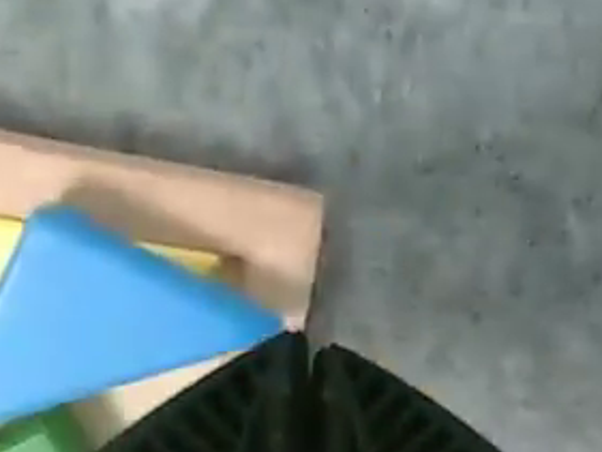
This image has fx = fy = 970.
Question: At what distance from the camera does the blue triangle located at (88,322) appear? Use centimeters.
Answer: 12.9 centimeters

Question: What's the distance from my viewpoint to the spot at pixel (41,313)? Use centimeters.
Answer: 12.9 centimeters

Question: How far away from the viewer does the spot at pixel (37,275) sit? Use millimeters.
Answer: 128 millimeters

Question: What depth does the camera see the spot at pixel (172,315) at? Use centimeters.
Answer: 12.9 centimeters

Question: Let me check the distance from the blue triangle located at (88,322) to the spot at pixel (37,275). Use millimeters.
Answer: 9 millimeters

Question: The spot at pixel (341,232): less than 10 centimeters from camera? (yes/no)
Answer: No

